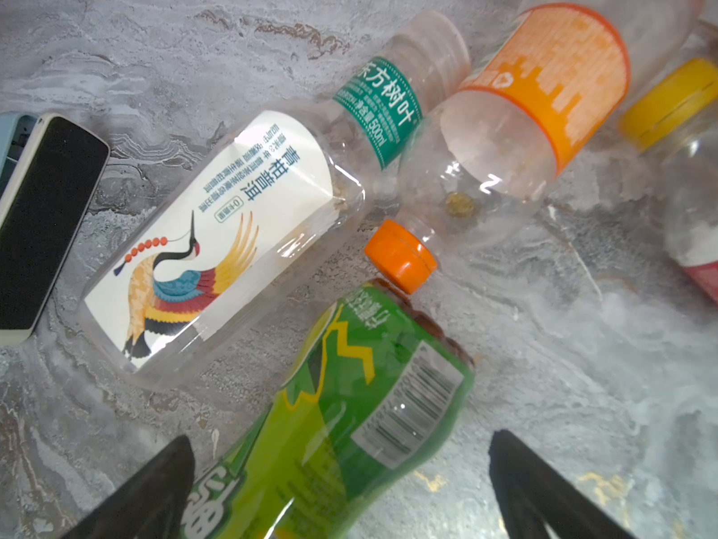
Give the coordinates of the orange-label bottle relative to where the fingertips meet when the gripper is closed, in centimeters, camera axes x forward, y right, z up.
(1.3, 7.7, 12.0)
